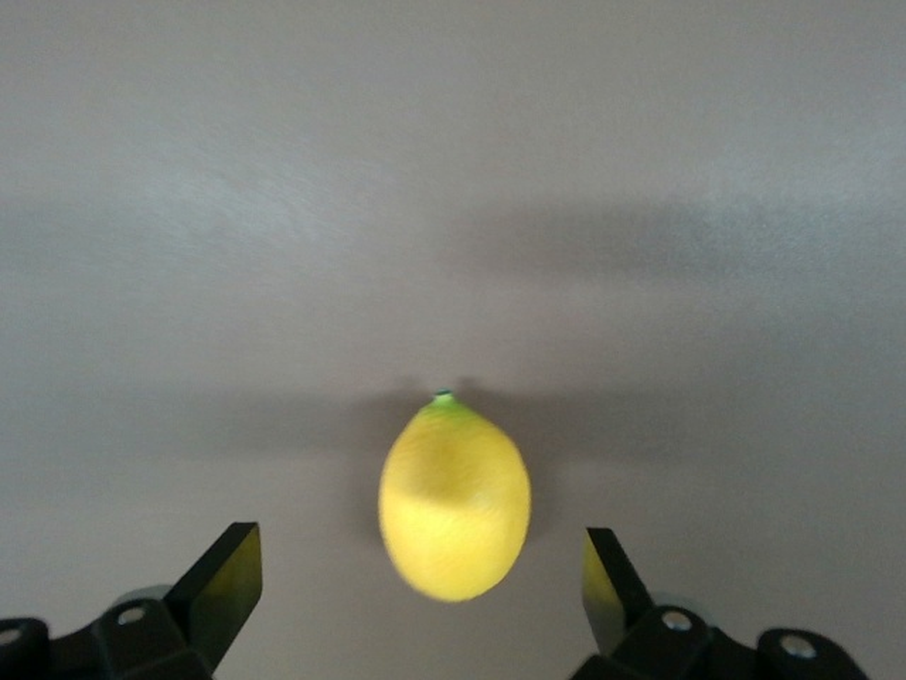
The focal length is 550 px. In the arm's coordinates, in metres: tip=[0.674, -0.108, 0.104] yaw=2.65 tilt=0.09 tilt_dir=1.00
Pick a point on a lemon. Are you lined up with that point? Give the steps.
Lemon: pixel (455, 502)
Spot straight below the gripper: (432, 479)
Gap right in the image ≈ 0.009 m
Gap up in the image ≈ -0.009 m
Image right, in the arm's axes = (cos(yaw), sin(yaw)) = (cos(2.65), sin(2.65)) = (-0.882, 0.472)
Image up, in the arm's axes = (-sin(yaw), cos(yaw)) = (-0.472, -0.882)
Move = gap right × image right + gap up × image up = 0.009 × (-0.882, 0.472) + (-0.009) × (-0.472, -0.882) = (-0.004, 0.012) m
Target = tip + move = (0.674, -0.108) + (-0.004, 0.012) = (0.670, -0.096) m
Length of the move = √((-0.004)² + 0.012²) = 0.013 m
Lined up (within 0.02 m)? 0.013 < 0.02, so yes
